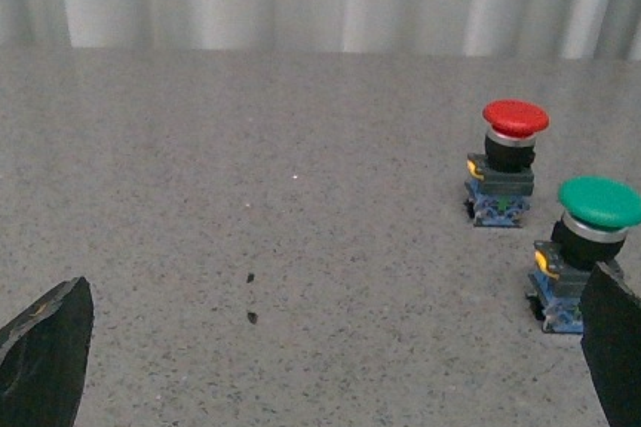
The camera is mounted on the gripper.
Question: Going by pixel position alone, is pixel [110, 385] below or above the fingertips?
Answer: Below.

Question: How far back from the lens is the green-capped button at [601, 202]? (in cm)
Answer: Around 27.3 centimetres.

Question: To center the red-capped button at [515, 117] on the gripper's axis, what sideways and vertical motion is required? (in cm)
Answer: Right: 13.7 centimetres; down: 8.2 centimetres.

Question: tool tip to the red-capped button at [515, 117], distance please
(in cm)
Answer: Around 29.1 centimetres.

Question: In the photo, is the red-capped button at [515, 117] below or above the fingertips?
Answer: Above.

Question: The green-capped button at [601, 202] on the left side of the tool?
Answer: No.

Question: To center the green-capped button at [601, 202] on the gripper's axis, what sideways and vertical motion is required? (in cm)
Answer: Right: 14.4 centimetres; down: 8.1 centimetres.

